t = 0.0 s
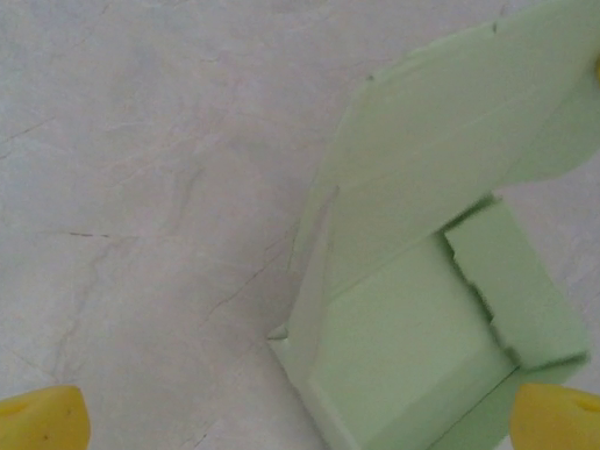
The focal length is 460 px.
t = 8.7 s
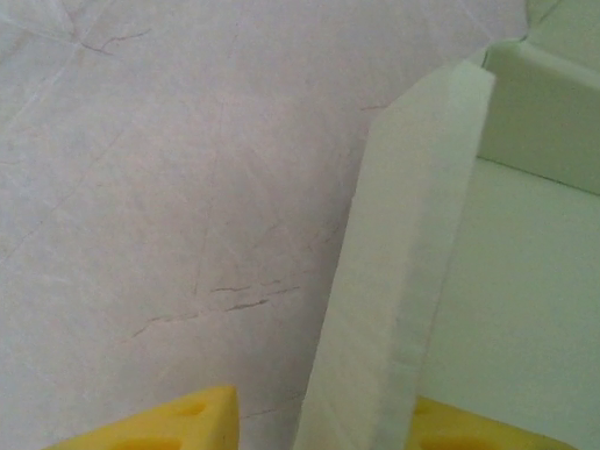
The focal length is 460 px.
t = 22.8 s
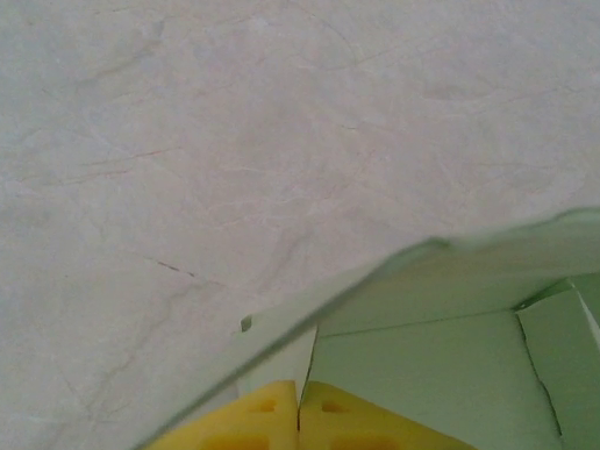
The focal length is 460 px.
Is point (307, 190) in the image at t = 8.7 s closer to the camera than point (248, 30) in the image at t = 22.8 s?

Yes.

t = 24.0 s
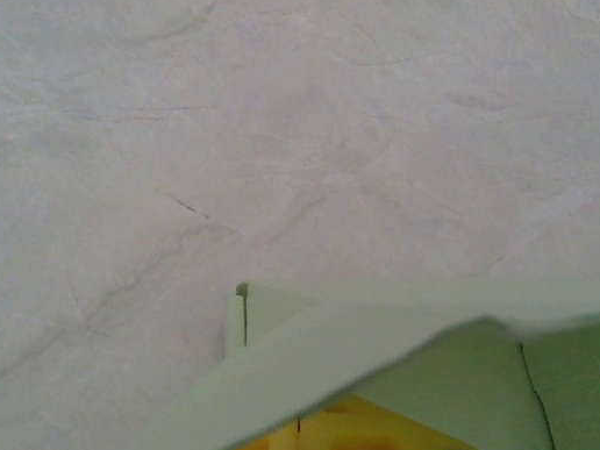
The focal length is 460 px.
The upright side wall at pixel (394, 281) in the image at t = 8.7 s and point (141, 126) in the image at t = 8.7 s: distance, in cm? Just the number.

6.9

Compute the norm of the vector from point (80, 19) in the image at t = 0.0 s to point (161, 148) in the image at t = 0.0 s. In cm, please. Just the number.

8.3

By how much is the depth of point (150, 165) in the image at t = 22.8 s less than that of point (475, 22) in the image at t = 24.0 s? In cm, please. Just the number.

11.3

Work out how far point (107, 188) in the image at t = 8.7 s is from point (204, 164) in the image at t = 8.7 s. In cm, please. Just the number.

2.2

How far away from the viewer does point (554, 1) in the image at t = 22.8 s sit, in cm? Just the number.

33.0

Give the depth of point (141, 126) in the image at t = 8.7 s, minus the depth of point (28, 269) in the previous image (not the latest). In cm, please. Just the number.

-9.0

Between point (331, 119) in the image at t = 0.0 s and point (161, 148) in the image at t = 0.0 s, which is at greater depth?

point (331, 119) in the image at t = 0.0 s

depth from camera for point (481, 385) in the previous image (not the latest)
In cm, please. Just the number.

21.6

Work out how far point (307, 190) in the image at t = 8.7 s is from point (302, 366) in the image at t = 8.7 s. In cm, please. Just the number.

4.3

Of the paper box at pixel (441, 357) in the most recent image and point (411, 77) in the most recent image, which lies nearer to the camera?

paper box at pixel (441, 357) in the most recent image

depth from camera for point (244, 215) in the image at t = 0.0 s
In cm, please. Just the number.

25.0

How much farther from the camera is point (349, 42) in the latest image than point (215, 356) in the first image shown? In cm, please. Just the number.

6.4

